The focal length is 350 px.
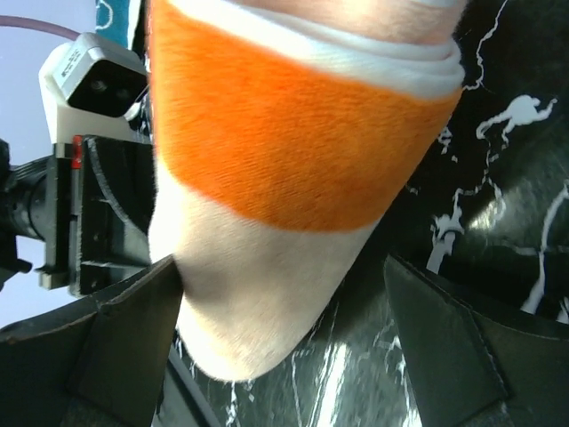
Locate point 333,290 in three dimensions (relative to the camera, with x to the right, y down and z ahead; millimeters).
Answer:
(21, 33, 156)

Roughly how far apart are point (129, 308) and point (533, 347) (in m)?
0.095

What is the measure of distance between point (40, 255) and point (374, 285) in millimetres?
520

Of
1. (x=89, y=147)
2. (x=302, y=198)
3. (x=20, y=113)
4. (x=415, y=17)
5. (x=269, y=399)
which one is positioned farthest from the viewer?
(x=20, y=113)

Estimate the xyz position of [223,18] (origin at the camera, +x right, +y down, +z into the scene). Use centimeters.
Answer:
(-1.6, -4.8, 8.4)

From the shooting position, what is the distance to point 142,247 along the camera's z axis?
0.207m

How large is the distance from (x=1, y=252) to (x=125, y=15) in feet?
1.071

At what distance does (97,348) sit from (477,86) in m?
0.144

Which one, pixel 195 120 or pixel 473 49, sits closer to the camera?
pixel 195 120

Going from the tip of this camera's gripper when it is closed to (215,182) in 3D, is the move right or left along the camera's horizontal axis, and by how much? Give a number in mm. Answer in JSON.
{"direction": "left", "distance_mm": 20}

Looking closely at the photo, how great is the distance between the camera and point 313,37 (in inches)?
3.30

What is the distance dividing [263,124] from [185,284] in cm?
7.6

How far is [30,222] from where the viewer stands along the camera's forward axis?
235 millimetres

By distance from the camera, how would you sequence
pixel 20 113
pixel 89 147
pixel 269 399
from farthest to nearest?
1. pixel 20 113
2. pixel 269 399
3. pixel 89 147

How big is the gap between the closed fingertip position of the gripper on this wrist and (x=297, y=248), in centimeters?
2.8

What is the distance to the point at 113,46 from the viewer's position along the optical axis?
0.216 metres

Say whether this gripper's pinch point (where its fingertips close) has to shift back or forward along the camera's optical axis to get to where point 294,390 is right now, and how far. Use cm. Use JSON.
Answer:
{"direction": "forward", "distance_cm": 7.2}

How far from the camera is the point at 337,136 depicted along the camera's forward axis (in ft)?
0.314

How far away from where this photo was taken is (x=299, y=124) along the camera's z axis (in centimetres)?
9.4

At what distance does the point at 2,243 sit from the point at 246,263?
0.251 meters

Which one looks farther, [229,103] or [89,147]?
[89,147]

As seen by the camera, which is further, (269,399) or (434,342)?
(269,399)

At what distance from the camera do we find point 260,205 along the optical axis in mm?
106

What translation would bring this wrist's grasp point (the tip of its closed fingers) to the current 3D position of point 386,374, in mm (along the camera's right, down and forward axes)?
(48, 55, 15)

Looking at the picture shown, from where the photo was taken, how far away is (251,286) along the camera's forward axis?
0.425 ft

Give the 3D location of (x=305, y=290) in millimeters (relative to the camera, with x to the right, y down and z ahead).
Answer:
(7, 30, 142)

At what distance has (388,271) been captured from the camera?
14.7 cm
